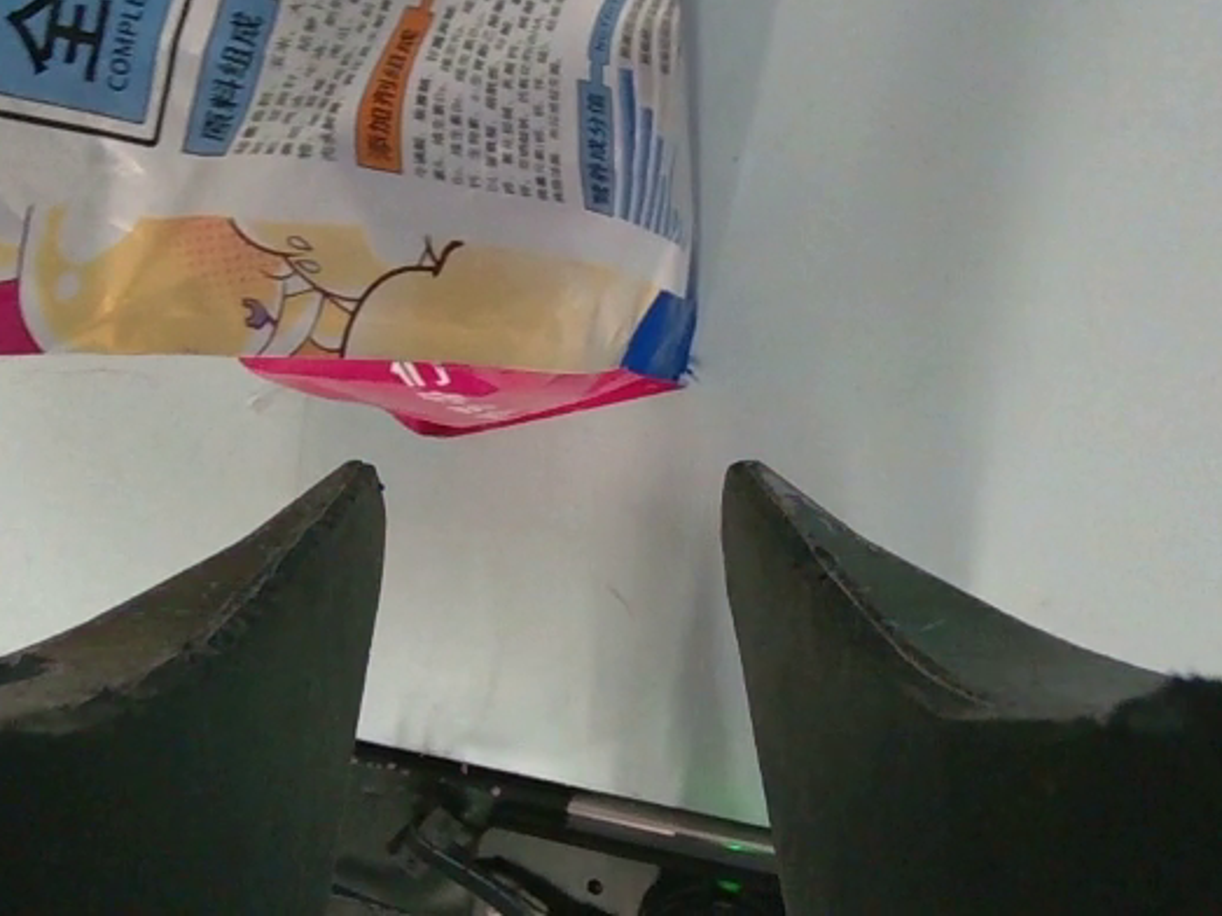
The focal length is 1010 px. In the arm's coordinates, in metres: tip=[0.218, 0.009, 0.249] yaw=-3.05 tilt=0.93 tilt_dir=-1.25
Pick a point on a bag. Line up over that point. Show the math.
Bag: at (52, 73)
Where the gripper would land: (751, 406)
Offset right in the picture ≈ -0.077 m
Offset up in the picture ≈ 0.064 m
Picture right, in the arm's axes = (cos(yaw), sin(yaw)) = (cos(-3.05), sin(-3.05)) = (-0.996, -0.091)
Picture up, in the arm's axes = (-sin(yaw), cos(yaw)) = (0.091, -0.996)
Move = offset right * picture right + offset up * picture up = -0.077 * (-0.996, -0.091) + 0.064 * (0.091, -0.996) = (0.083, -0.057) m
Goal = tip + move = (0.218, 0.009) + (0.083, -0.057) = (0.301, -0.048) m
Length of the move = sqrt(0.083^2 + (-0.057)^2) = 0.101 m
Lined up before the move (within 0.02 m)? 0.101 >= 0.02, so no
